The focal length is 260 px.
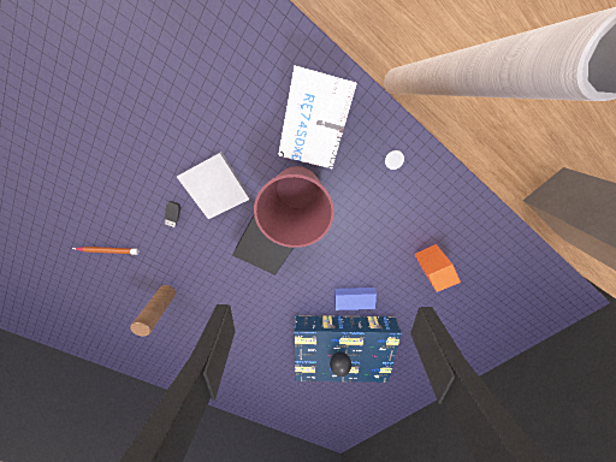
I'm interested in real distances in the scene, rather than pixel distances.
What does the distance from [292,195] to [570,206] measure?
1.299m

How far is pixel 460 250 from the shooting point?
1.355ft

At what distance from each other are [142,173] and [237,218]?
142 millimetres

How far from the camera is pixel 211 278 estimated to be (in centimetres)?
44.6

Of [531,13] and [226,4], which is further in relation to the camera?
[531,13]

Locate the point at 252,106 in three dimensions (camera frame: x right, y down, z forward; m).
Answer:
(-0.069, -0.154, 0.315)

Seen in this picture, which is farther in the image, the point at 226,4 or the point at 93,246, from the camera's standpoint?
the point at 93,246

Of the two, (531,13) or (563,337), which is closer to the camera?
(563,337)

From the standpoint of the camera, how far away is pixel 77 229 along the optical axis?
1.315 feet

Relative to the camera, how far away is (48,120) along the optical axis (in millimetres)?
325

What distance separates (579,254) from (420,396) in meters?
1.468

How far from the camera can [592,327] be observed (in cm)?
46.5

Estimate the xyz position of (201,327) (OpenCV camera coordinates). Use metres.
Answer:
(-0.211, 0.192, 0.506)

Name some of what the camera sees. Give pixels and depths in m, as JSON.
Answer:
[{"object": "block", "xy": [437, 267], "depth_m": 0.369}, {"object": "tile", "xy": [214, 185], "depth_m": 0.355}, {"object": "plug", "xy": [172, 213], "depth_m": 0.377}, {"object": "box", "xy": [315, 117], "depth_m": 0.271}, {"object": "cup", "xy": [294, 208], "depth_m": 0.373}, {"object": "coin", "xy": [394, 159], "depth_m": 0.342}]

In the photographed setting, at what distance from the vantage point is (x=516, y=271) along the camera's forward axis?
43.2 centimetres

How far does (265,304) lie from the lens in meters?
0.475

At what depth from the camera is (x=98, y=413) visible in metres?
0.510

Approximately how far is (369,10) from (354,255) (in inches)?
38.21
